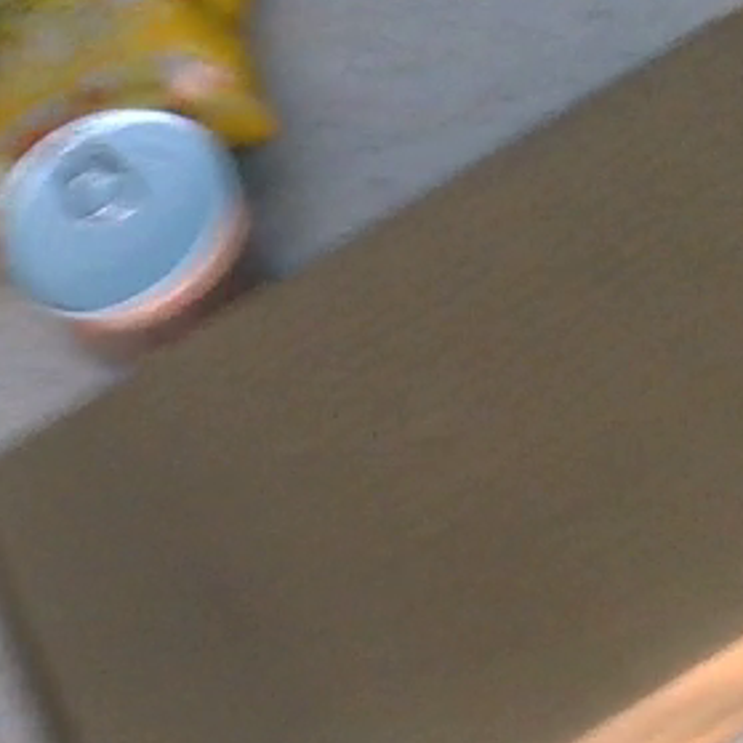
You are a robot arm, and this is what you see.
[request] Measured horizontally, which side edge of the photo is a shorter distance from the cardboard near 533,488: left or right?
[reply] right
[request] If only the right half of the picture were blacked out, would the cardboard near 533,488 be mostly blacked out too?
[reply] yes
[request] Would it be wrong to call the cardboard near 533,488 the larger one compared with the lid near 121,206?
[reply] no
